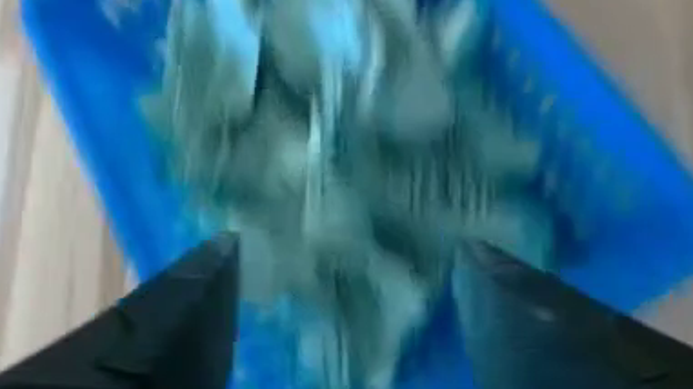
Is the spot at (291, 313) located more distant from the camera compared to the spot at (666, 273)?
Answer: Yes
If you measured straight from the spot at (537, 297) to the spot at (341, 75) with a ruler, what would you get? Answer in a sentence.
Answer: In the real scene, the spot at (537, 297) and the spot at (341, 75) are separated by 8.2cm, point to point.
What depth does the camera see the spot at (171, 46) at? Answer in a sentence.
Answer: In this image, the depth of the spot at (171, 46) is roughly 16.4cm.
